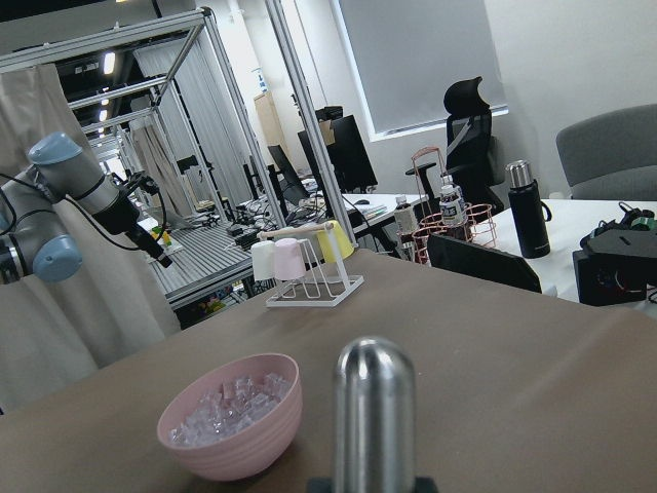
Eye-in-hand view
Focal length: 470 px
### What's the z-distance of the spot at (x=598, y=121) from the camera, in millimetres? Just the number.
1945

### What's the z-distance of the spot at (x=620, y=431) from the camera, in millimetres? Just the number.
492

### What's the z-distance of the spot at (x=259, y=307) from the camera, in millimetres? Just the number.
1219

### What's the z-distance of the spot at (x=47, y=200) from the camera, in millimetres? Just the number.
832

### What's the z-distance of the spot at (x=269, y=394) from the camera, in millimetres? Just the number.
691

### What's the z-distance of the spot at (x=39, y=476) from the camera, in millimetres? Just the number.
793

